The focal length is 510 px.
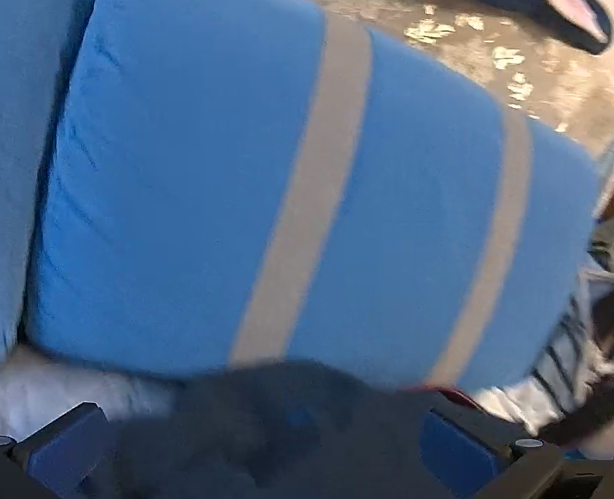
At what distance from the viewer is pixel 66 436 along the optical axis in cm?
9.2

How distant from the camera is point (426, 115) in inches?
17.01

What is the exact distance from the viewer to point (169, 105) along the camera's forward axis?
1.132ft

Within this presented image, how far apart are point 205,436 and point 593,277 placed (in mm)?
545

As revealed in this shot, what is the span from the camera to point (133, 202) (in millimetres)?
354

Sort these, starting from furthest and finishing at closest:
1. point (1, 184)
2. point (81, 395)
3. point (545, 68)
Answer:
point (545, 68), point (81, 395), point (1, 184)

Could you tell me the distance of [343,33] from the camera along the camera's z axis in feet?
1.303

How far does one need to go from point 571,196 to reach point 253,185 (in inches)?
15.38

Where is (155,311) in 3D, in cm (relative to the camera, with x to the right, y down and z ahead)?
(-11.9, 4.9, 38.5)

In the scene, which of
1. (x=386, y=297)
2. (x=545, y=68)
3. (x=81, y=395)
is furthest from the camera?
(x=545, y=68)

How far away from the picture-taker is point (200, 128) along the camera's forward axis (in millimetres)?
357

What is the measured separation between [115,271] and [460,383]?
1.280 ft

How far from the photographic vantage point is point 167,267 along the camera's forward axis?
376mm

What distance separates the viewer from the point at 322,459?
1.012ft

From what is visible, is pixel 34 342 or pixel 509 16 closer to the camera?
pixel 34 342

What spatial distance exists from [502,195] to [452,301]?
0.120 meters

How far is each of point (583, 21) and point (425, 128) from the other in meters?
0.311

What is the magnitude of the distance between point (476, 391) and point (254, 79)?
42.3cm

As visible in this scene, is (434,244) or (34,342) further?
(434,244)

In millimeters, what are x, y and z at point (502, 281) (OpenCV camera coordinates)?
(211, 31, 517)

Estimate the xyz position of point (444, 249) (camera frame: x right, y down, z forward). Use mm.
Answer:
(131, -1, 471)

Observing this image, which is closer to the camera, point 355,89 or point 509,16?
point 355,89

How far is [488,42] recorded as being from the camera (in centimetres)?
54.2
